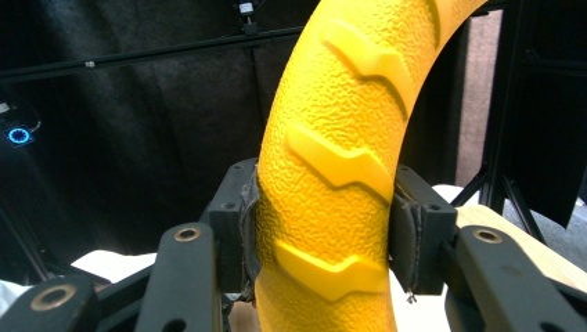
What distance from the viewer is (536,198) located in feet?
4.055

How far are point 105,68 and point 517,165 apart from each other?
66.04 inches

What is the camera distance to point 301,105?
79 mm

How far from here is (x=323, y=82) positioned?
0.077m

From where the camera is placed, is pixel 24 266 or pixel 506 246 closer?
pixel 506 246

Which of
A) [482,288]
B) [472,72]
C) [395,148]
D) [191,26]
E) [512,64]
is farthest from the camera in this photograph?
[472,72]

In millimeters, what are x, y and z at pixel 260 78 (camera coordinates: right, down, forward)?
(-124, -352, 1192)

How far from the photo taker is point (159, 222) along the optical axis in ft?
4.407

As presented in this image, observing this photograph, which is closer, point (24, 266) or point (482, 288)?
point (482, 288)

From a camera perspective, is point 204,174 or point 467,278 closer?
point 467,278

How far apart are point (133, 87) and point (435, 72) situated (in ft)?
4.222

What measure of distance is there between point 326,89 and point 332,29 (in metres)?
0.015

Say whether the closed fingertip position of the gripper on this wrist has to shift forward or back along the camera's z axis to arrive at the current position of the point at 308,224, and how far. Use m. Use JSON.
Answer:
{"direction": "back", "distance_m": 0.033}

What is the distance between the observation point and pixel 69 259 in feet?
4.564

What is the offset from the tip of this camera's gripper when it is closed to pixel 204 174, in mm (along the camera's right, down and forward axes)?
(-384, 27, 1168)

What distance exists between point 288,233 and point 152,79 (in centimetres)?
118.9

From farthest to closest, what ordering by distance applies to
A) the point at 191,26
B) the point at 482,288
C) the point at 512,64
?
1. the point at 512,64
2. the point at 191,26
3. the point at 482,288

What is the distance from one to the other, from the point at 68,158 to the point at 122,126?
0.284 meters

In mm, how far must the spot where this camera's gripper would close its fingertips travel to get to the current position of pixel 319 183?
35

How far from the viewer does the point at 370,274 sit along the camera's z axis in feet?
0.265

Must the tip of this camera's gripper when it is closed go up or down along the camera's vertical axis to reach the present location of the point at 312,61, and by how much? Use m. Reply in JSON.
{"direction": "up", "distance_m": 0.036}

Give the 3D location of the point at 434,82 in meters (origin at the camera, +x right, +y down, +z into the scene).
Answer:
(0.666, -0.397, 1.403)

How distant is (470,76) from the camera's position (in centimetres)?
132.2

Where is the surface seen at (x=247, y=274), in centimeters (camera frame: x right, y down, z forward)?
(-1.2, 2.9, 8.0)

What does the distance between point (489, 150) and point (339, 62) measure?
5.003ft

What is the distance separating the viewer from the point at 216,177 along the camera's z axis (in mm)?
1298

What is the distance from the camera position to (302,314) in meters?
0.082
